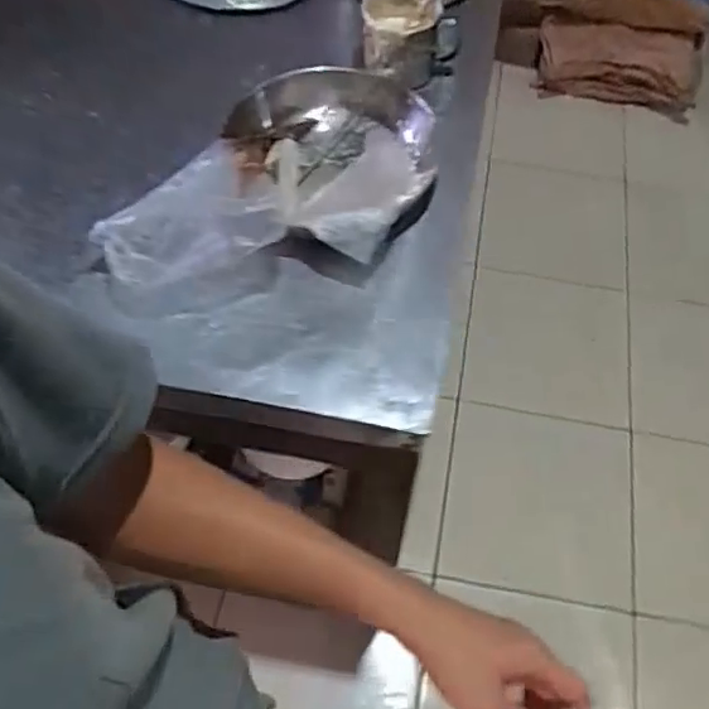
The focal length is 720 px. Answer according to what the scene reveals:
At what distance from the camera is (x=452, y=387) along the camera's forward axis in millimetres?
1726

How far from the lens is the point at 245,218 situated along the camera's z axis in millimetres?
749

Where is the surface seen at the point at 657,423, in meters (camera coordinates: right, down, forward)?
(0.731, 0.165, 1.707)

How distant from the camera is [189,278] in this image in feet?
2.517

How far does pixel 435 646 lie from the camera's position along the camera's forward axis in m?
0.466

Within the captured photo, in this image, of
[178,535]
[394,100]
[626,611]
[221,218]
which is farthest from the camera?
[626,611]

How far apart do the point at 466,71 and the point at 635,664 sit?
1.181 m

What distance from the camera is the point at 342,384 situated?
74.6 centimetres

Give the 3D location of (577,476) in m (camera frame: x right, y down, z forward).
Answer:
(0.509, 0.277, 1.639)

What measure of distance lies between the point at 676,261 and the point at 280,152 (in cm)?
147.0

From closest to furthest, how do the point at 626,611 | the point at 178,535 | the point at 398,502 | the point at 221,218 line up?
the point at 178,535
the point at 221,218
the point at 398,502
the point at 626,611

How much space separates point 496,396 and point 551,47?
1.235 m

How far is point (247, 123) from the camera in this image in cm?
89.8

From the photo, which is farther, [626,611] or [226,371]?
[626,611]

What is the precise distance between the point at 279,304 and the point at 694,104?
6.263 ft

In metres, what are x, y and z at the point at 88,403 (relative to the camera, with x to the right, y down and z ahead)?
(-0.133, 0.024, 0.373)

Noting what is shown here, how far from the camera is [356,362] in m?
0.759

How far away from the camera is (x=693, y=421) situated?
1695 millimetres

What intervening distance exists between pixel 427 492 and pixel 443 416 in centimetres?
18.1

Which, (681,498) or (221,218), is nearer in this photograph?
(221,218)

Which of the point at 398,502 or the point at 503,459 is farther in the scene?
the point at 503,459

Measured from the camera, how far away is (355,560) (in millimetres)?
469

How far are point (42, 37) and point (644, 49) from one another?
176.4cm
